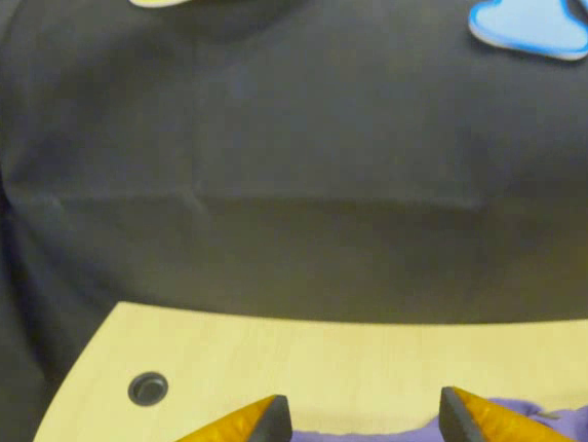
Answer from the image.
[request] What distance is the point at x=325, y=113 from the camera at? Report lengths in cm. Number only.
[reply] 31.1
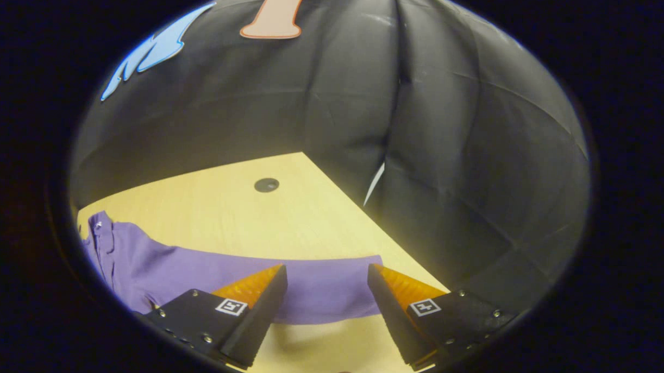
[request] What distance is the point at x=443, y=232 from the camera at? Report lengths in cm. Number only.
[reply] 45.5
